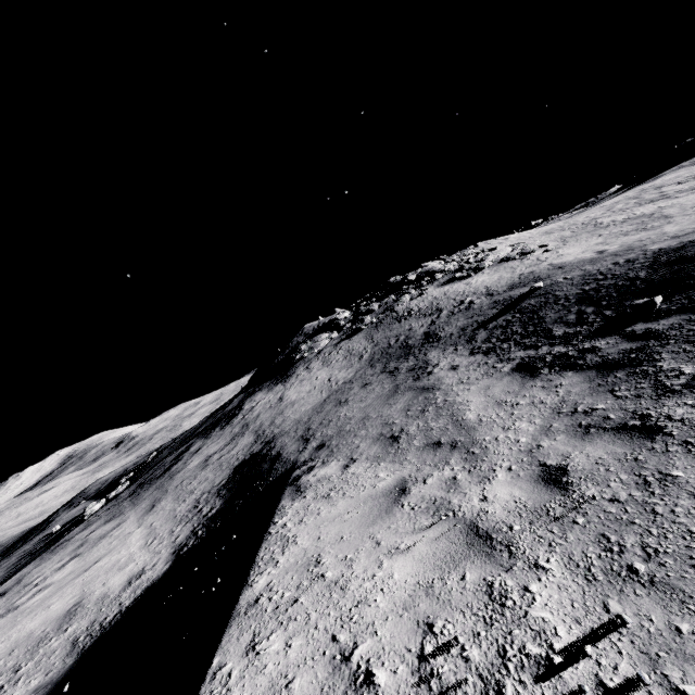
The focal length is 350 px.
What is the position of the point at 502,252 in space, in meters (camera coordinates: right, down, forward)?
(10.26, -6.30, 23.03)

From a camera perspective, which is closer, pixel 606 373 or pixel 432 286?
pixel 606 373

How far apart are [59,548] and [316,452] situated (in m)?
9.64

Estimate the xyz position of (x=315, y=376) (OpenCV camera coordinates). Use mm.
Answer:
(-1667, 1497, 18078)

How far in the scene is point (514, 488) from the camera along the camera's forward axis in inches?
150

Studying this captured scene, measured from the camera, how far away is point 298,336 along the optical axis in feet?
113

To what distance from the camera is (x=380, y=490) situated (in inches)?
200

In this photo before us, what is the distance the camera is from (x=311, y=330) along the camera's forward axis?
3303 centimetres

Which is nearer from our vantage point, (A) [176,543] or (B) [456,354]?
(A) [176,543]

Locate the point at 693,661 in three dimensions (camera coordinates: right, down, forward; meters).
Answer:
(1.71, 1.55, 1.72)

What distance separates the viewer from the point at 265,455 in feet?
36.8

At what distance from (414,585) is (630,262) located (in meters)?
11.5

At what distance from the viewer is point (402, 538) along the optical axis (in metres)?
3.60

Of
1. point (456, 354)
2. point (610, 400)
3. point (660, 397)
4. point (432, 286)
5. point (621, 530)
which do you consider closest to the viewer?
point (621, 530)

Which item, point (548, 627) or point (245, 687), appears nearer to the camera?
point (548, 627)

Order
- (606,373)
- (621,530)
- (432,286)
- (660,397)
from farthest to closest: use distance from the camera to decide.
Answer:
(432,286)
(606,373)
(660,397)
(621,530)

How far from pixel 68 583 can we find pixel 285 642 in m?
9.31

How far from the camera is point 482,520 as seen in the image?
11.2ft

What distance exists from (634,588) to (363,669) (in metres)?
1.81

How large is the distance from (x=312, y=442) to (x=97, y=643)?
5765 millimetres

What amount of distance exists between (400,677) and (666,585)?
172 centimetres

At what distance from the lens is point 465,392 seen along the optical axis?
7332mm

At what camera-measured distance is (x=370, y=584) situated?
120 inches
